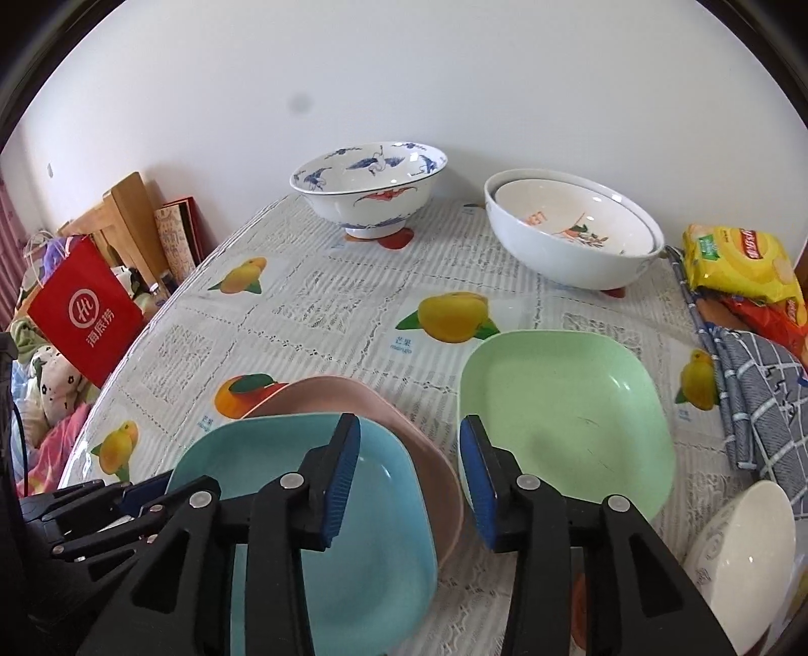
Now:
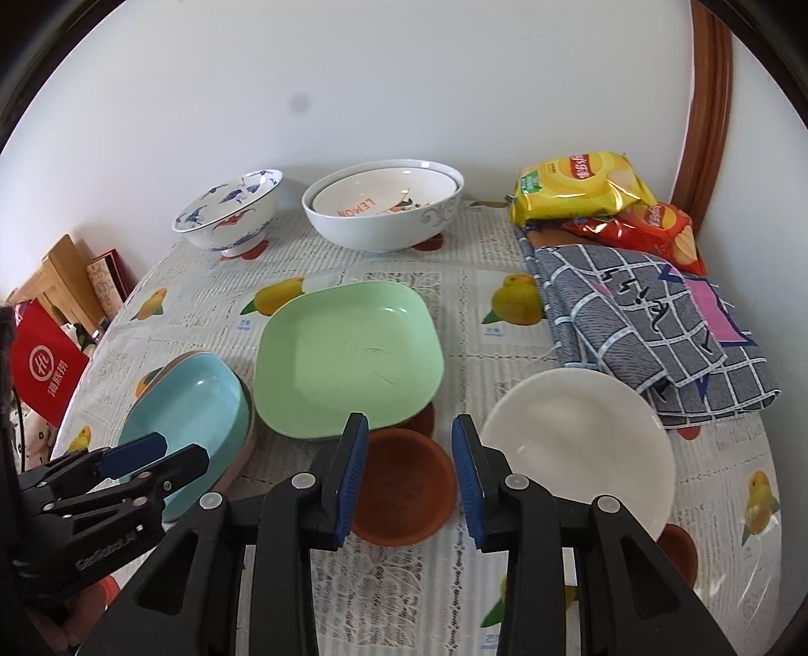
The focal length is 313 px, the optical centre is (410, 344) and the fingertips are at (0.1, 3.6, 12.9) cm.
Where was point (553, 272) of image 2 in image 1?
[741, 365]
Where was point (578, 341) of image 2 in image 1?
[750, 441]
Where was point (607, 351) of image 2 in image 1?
[777, 462]
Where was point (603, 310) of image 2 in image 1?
[780, 419]
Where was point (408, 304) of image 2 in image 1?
[632, 375]
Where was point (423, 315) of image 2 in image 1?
[651, 394]
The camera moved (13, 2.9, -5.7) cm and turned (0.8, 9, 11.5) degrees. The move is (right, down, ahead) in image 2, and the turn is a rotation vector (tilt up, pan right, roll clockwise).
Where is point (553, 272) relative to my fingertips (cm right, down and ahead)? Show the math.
In image 1: (741, 365)
Lens distortion: too large to triangulate
Depth ≈ 24.6 cm
Right of the camera ≈ 12.4 cm
Down from the camera ≈ -6.2 cm
From the fingertips = (right, down, depth) − fingertips = (12.4, -6.2, 24.6) − (0.1, 3.6, 12.9) = (12.3, -9.8, 11.7) cm
Between the fingers? no
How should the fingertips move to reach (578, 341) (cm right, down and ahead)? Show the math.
In image 1: (750, 441)
Lens distortion: too large to triangulate
Depth ≈ 22.0 cm
Right of the camera ≈ 13.2 cm
Down from the camera ≈ -0.2 cm
From the fingertips = (right, down, depth) − fingertips = (13.2, -0.2, 22.0) − (0.1, 3.6, 12.9) = (13.1, -3.8, 9.1) cm
Between the fingers? no
